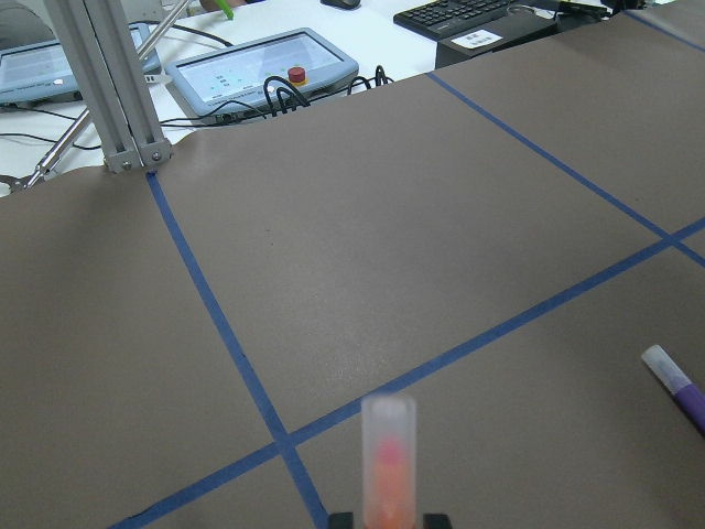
How far from the camera would you say pixel (x=507, y=140) is? -> In camera coordinates, pixel (x=507, y=140) has a depth of 59.8 cm.
Depth-wise, which is further back, pixel (x=434, y=411) or pixel (x=240, y=193)? -> Of the two, pixel (x=434, y=411) and pixel (x=240, y=193), the farther is pixel (x=240, y=193).
Measure how much further back pixel (x=112, y=61) is relative to pixel (x=489, y=349). -> With pixel (x=489, y=349) set to zero depth, pixel (x=112, y=61) sits at 9.1 cm.
Which of pixel (x=312, y=207) or pixel (x=40, y=351) is the shorter distance from the camera? -> Between pixel (x=312, y=207) and pixel (x=40, y=351), the lens is nearest to pixel (x=40, y=351).
Measure pixel (x=489, y=349) to pixel (x=312, y=207), straight line. -> The 3D distance between pixel (x=489, y=349) and pixel (x=312, y=207) comes to 22.8 cm.
